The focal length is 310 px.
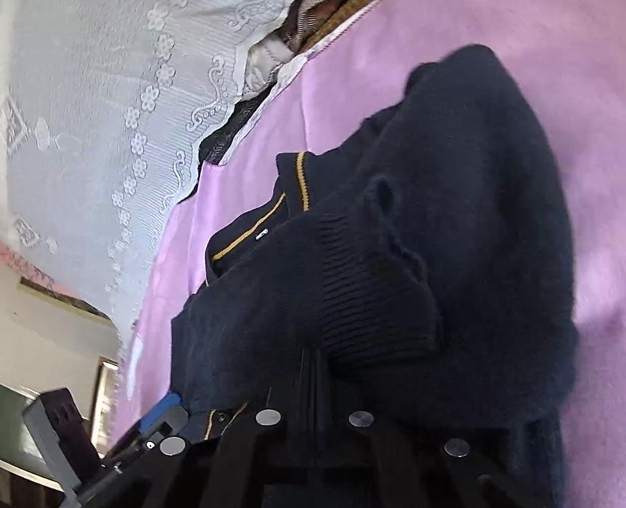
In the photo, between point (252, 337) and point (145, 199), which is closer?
point (252, 337)

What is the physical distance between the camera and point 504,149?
7.8 cm

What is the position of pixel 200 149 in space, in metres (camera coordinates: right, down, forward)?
(-0.215, -0.205, 0.541)

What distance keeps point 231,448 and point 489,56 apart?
155 millimetres

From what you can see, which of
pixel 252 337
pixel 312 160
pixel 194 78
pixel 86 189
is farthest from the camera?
pixel 86 189

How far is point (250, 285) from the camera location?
0.607 feet

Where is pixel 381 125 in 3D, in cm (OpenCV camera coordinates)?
(3.4, -6.5, 14.2)

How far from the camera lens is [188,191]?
0.59 metres

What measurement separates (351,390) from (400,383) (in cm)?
1.6

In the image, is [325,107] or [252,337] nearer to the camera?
[252,337]

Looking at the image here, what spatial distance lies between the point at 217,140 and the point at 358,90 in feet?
1.37

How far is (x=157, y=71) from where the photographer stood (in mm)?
403

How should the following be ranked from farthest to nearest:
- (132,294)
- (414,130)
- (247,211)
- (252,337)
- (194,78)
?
(132,294) > (194,78) > (247,211) > (252,337) > (414,130)

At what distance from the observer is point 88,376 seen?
1.35m

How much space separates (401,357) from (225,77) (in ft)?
1.56

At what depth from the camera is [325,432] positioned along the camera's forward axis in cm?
7.2

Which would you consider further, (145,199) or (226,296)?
(145,199)

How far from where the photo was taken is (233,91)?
43.4cm

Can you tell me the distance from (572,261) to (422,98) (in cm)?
8.2

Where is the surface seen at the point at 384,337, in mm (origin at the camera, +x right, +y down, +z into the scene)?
(24, 28, 97)

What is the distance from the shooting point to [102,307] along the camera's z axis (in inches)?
38.90

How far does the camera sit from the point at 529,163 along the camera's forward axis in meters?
0.07

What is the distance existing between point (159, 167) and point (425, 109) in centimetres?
59.9
